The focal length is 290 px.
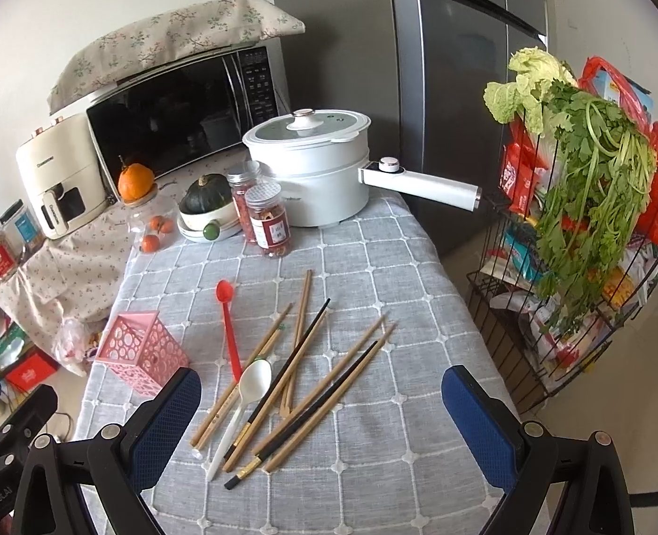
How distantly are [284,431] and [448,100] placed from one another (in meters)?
0.677

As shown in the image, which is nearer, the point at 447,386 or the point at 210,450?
the point at 447,386

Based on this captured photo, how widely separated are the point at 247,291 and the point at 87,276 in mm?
542

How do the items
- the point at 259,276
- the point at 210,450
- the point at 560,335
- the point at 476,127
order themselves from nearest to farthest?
the point at 210,450 → the point at 560,335 → the point at 259,276 → the point at 476,127

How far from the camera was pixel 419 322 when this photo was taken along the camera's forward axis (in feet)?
1.179

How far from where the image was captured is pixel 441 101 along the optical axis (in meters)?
0.516

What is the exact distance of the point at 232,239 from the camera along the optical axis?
0.539 m

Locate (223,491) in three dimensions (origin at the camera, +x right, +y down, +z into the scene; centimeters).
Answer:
(-10.8, 22.8, 21.8)

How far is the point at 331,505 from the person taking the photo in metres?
0.205

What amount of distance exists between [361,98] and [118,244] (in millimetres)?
725

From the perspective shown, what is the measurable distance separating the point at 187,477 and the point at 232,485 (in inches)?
2.30

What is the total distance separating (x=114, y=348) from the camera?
10.78 inches

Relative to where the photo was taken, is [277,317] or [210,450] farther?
[277,317]

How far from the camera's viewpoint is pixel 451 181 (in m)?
0.423

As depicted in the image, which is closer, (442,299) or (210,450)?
(210,450)

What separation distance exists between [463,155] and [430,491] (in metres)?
0.721

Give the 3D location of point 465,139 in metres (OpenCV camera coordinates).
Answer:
(0.344, -0.327, 0.627)

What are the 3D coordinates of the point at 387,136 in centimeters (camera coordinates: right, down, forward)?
(14.0, -31.3, 63.4)

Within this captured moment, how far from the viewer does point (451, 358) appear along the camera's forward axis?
311 millimetres

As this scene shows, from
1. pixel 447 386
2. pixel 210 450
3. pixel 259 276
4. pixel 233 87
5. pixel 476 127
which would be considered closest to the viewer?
pixel 447 386

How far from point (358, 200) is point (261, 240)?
0.626ft

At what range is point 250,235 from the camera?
0.509 m

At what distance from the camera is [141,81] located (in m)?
0.424
